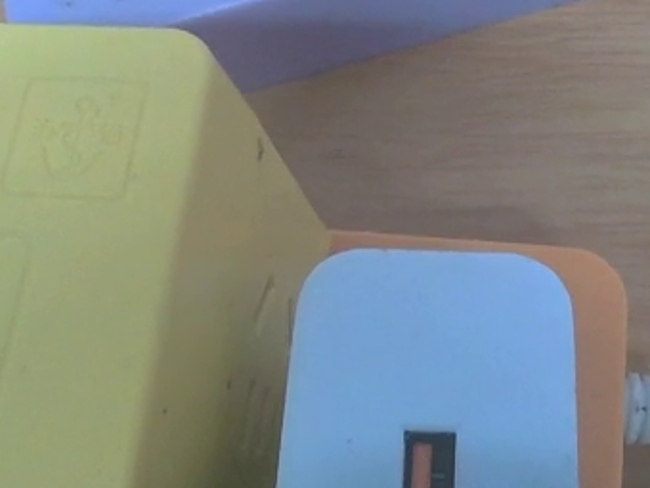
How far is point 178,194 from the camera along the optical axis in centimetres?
7.2

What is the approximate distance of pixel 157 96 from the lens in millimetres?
76

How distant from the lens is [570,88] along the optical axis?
0.547 ft

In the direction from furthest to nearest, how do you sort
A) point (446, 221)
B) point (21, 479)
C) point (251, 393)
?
point (446, 221) > point (251, 393) > point (21, 479)

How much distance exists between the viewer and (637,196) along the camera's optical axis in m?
0.156

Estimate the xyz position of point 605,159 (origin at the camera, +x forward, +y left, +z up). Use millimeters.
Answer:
(160, -62, 19)

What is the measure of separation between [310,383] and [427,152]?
0.102m

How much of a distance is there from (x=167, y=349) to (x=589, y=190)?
0.380 ft

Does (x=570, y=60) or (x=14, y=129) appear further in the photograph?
(x=570, y=60)

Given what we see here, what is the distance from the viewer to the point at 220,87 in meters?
0.079

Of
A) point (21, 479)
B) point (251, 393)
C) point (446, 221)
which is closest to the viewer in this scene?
point (21, 479)

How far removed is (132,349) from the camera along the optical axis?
0.068 metres

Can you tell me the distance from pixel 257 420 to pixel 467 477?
3.4 cm

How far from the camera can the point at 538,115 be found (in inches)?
6.54

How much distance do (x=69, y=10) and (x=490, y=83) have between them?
0.296 feet

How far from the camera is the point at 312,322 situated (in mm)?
78

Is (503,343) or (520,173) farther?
(520,173)

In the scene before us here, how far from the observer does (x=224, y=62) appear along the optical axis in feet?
0.555

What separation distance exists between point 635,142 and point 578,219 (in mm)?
22

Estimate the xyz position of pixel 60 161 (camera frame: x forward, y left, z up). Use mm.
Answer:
(75, 25, 8)

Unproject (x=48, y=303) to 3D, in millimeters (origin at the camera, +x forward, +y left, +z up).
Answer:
(70, 24, -5)

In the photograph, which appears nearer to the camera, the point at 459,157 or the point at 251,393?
the point at 251,393

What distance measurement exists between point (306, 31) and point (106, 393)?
0.115 m
